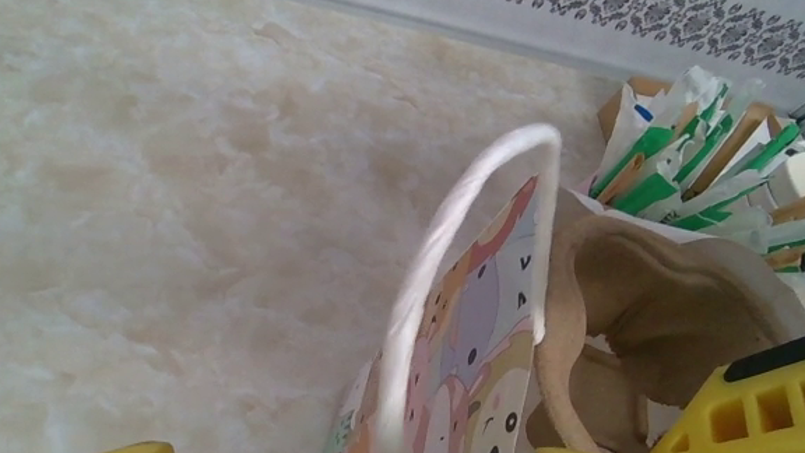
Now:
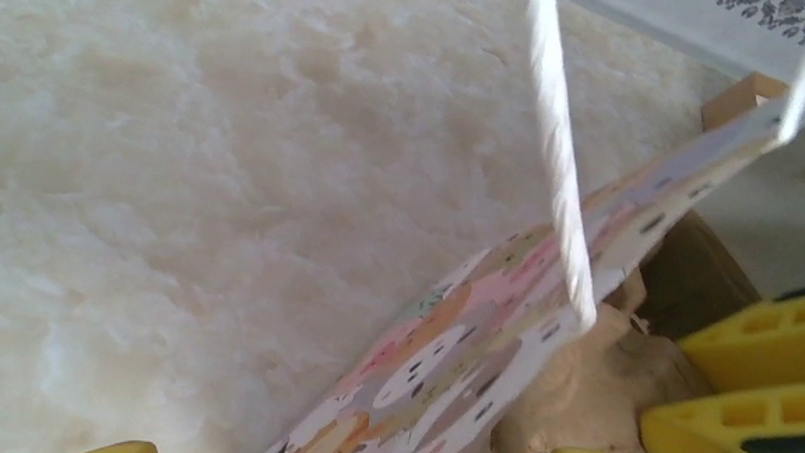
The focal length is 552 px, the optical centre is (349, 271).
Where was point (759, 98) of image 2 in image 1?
[640, 98]
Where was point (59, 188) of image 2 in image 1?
[38, 286]
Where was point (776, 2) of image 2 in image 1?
[640, 14]
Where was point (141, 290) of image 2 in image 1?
[125, 362]
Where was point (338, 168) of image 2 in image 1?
[282, 225]
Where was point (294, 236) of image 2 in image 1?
[252, 291]
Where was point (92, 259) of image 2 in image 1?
[77, 343]
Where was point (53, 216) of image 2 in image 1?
[37, 311]
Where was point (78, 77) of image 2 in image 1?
[41, 187]
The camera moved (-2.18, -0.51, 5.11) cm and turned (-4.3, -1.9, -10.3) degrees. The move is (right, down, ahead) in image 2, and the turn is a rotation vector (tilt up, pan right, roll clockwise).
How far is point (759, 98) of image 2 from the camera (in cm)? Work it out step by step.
Same point in image 1: (640, 98)
Lens distortion: small
With the camera's turn undone = (640, 98) rotated by (4.3, 1.9, 10.3) degrees = (702, 107)
Shift in x = 702 - 759 = -57 px
Pixels from centre = 702 - 349 = 353 px
Depth = (focal length * move right - pixels from centre * move ahead) / shift = (552 * (-2.18) - 353 * 5.11) / (-57) = (-1203.36 - 1803.83) / (-57) = -3007.19 / (-57) = 52.8 cm
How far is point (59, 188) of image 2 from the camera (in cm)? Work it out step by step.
Same point in image 1: (38, 286)
Lens distortion: small
With the camera's turn undone = (38, 286) rotated by (4.3, 1.9, 10.3) degrees = (66, 191)
Shift in x = 66 - 59 = 7 px, too small to triangulate
Estimated depth ~ 34.2 cm
